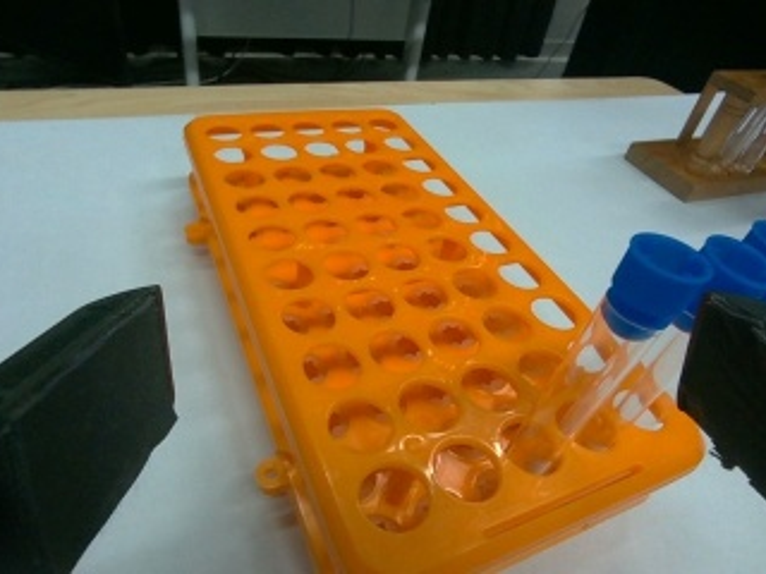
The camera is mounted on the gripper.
Input: As seen in the photo, which lies farther from the camera: the orange rack near column 405, row 314 or the blue cap near column 661, row 271?
Output: the orange rack
Input: What's the overall length of the blue cap near column 661, row 271?
Output: 2.2 centimeters
